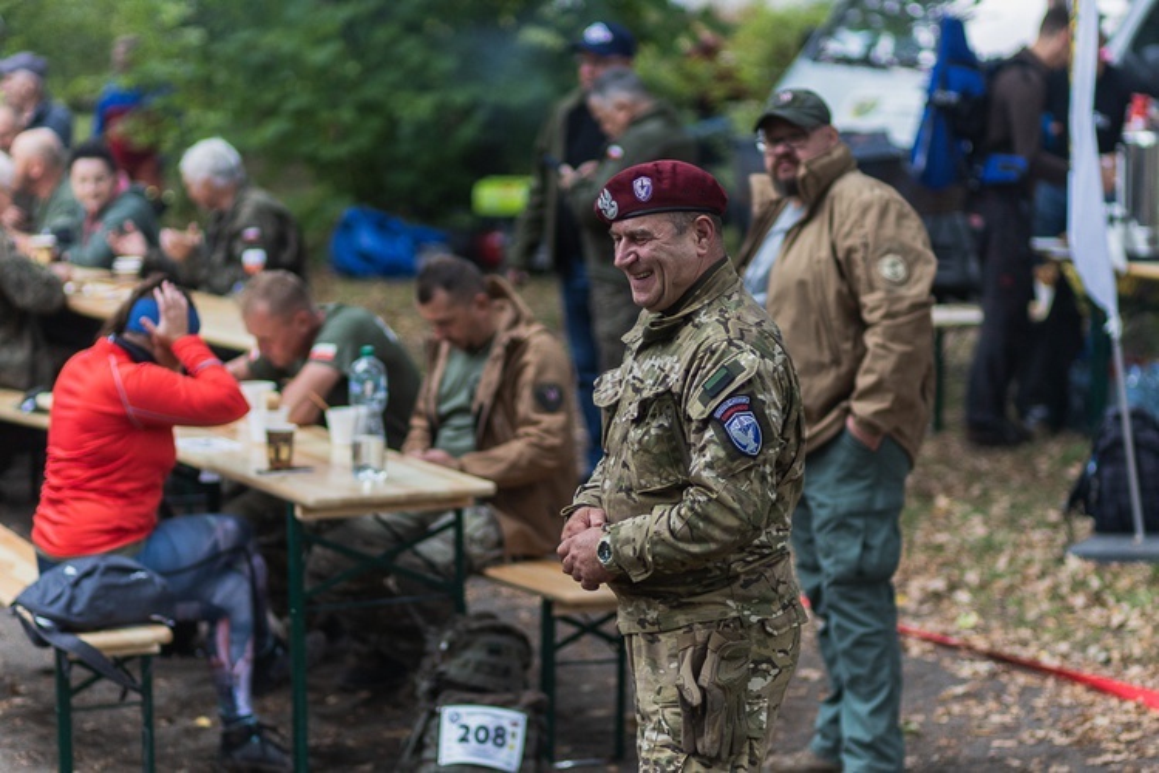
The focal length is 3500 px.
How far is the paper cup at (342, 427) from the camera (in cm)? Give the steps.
Opposite edges: (340, 406), (340, 444)
Actual span ≈ 13.5 cm
Span in the image = 444 - 406 = 38 px
Distance from the camera = focal length * actual span / span in the image = 3500 * 13.5 / 38 = 1243.4 cm
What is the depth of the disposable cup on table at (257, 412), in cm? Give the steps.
Opposite edges: (257, 380), (253, 442)
Actual span ≈ 23.4 cm
Span in the image = sqrt((257 - 253)^2 + (442 - 380)^2) = 62 px
Distance from the camera = focal length * actual span / span in the image = 3500 * 23.4 / 62 = 1321.0 cm
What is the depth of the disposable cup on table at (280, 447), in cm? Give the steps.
Opposite edges: (281, 423), (280, 471)
Actual span ≈ 16.1 cm
Span in the image = sqrt((281 - 280)^2 + (471 - 423)^2) = 48 px
Distance from the camera = focal length * actual span / span in the image = 3500 * 16.1 / 48 = 1174.0 cm
